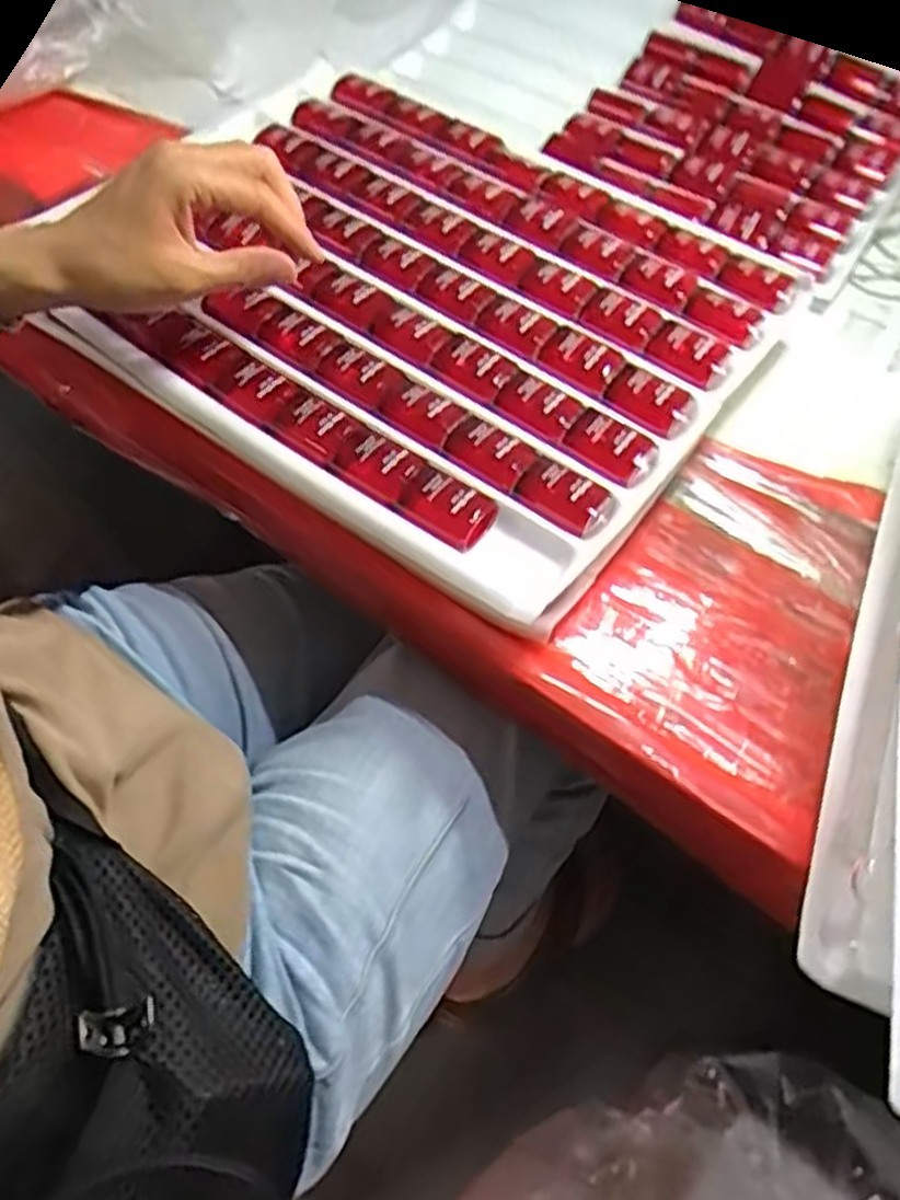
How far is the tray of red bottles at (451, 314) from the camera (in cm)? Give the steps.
Endpoints: (199, 138), (685, 462)
Real size ≈ 34.0 cm
Size in the image = √((685 − 199)² + (462 − 138)²) = 584 px
Focal length ≈ 860 px
Depth = focal length × real size / size in the image = 860 × 34.0 / 584 = 50.1 cm
